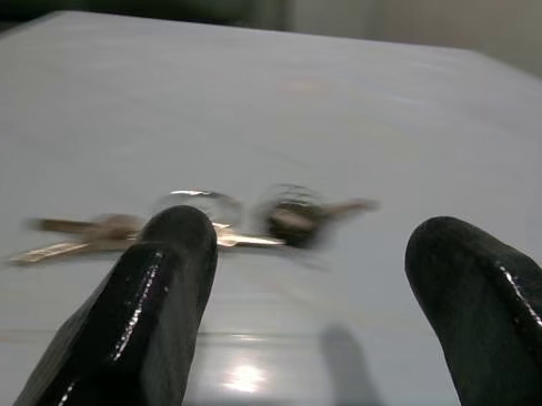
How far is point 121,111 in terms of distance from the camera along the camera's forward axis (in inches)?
15.57

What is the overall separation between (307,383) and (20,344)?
0.11m

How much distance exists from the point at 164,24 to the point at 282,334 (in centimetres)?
72.5

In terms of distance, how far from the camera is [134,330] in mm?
62

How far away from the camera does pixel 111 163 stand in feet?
1.00

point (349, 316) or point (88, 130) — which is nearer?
point (349, 316)

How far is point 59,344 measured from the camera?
6.3 cm

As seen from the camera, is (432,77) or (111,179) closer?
(111,179)

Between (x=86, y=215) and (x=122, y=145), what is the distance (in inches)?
3.89

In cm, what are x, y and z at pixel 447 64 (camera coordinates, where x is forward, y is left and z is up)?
(80.0, -31.7, 24.9)

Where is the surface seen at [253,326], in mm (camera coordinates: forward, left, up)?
(193, 7, -52)

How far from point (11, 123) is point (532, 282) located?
1.241 feet

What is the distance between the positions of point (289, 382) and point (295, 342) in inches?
0.77

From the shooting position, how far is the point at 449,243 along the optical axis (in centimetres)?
8.7

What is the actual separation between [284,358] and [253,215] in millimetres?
100

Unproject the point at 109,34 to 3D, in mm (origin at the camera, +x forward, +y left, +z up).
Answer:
(744, 266, 278)

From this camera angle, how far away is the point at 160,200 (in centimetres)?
26.8

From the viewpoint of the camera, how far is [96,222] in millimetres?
238

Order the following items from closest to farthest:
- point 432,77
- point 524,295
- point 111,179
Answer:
point 524,295
point 111,179
point 432,77

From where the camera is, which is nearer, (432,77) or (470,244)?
(470,244)

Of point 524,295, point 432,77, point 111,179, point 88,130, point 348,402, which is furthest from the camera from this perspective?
point 432,77

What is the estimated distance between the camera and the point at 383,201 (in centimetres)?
29.2

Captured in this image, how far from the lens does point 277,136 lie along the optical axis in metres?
0.38
